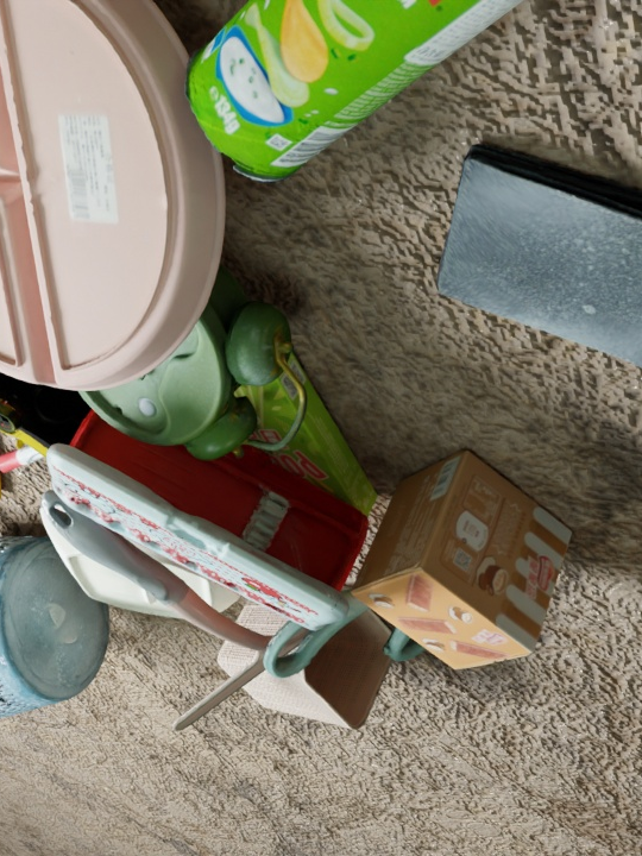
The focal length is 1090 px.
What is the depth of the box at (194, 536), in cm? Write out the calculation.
Endpoints: (46, 457), (345, 605)
Real size ~ 20.8 cm
Apparent size = sqrt((345 - 46)**2 + (605 - 457)**2) = 334 px
Distance = focal length * real size / apparent size = 1090 * 20.8 / 334 = 67.9 cm
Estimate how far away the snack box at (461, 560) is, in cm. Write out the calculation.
Endpoints: (388, 507), (545, 620)
Real size ~ 12.3 cm
Apparent size = sqrt((545 - 388)**2 + (620 - 507)**2) = 193 px
Distance = focal length * real size / apparent size = 1090 * 12.3 / 193 = 69.5 cm
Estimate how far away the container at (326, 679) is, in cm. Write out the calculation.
Endpoints: (217, 663), (391, 663)
Real size ~ 14.5 cm
Apparent size = 391 - 217 = 174 px
Distance = focal length * real size / apparent size = 1090 * 14.5 / 174 = 90.8 cm
